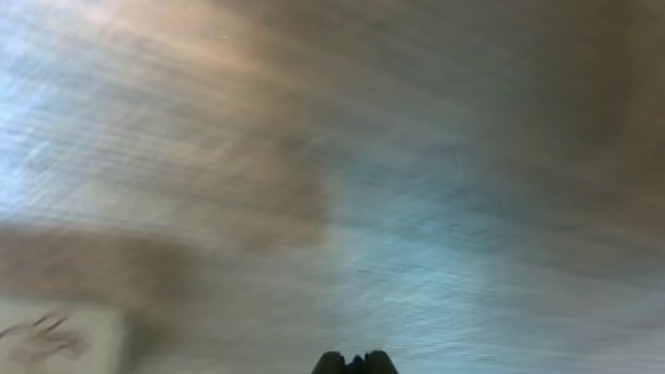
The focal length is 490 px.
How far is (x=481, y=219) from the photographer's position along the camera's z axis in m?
0.107

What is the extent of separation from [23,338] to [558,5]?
112 mm

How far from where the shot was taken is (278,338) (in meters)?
0.116

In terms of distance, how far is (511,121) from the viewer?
0.304 ft

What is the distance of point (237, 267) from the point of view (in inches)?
3.96

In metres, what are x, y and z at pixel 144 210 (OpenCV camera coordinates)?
(-0.033, 0.004, 0.088)

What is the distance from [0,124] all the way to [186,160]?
0.087 ft

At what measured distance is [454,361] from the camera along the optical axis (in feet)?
0.452

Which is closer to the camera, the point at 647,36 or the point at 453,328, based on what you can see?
the point at 647,36

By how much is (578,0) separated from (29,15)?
0.083m

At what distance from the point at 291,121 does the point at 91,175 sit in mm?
34

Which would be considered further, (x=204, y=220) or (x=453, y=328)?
(x=453, y=328)

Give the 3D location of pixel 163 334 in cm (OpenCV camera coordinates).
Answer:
(-3.7, 3.2, 10.7)

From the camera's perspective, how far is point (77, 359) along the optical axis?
0.092m

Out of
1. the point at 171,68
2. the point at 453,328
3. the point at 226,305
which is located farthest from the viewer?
the point at 453,328

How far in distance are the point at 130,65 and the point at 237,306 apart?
2.21 inches

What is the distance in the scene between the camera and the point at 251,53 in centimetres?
7.6

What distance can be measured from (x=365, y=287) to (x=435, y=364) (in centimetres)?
4.3

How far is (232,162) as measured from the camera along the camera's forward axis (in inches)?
3.40

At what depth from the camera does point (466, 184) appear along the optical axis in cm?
10.0

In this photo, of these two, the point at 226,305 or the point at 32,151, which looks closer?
the point at 32,151

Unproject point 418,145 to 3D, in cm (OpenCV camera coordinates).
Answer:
(1.6, -0.8, 9.2)

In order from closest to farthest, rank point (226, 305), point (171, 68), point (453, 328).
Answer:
point (171, 68) → point (226, 305) → point (453, 328)
